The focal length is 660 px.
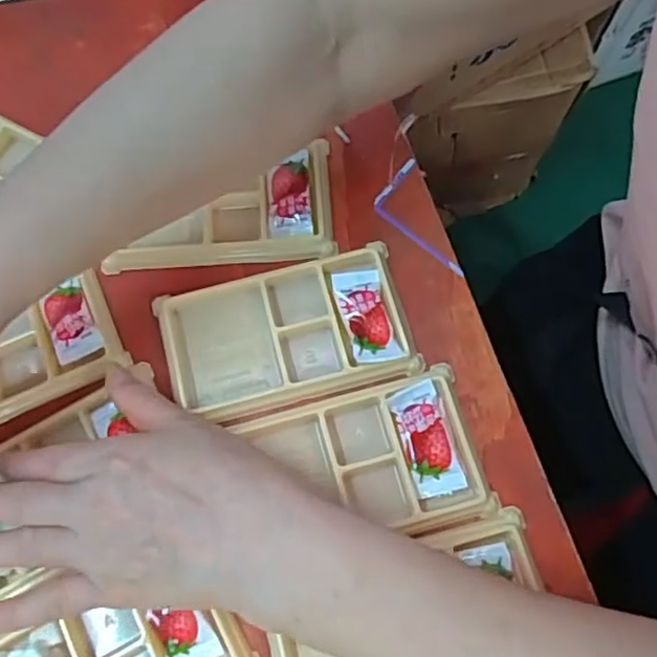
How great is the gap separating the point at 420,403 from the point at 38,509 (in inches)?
7.73

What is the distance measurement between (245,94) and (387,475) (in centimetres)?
20.3

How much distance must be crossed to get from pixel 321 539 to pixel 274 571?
0.93 inches

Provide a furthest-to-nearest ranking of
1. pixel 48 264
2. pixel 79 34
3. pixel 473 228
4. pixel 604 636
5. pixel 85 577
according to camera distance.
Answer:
pixel 473 228, pixel 79 34, pixel 85 577, pixel 48 264, pixel 604 636

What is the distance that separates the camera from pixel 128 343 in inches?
14.70

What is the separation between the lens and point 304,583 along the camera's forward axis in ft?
0.88

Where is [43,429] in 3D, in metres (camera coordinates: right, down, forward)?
(-0.156, 0.055, 0.355)

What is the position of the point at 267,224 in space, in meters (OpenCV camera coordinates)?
(-0.037, -0.063, 0.391)

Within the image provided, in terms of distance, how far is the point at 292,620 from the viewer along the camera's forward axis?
0.27 meters

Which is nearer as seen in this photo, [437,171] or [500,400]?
[500,400]

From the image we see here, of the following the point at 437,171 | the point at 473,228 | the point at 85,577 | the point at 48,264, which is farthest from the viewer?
the point at 473,228

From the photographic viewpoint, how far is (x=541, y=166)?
3.751 feet

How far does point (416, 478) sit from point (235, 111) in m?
0.20

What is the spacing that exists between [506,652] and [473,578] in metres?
0.03

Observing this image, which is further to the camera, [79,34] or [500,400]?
[79,34]

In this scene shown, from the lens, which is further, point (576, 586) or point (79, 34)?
point (79, 34)

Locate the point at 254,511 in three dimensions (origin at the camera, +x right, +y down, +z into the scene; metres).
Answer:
(-0.032, 0.078, 0.284)

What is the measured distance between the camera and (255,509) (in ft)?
0.93

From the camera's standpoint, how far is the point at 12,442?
1.140ft

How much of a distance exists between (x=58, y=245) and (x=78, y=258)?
1.1cm

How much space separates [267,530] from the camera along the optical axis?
0.917 ft

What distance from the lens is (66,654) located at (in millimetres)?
320

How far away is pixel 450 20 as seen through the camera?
0.26 metres
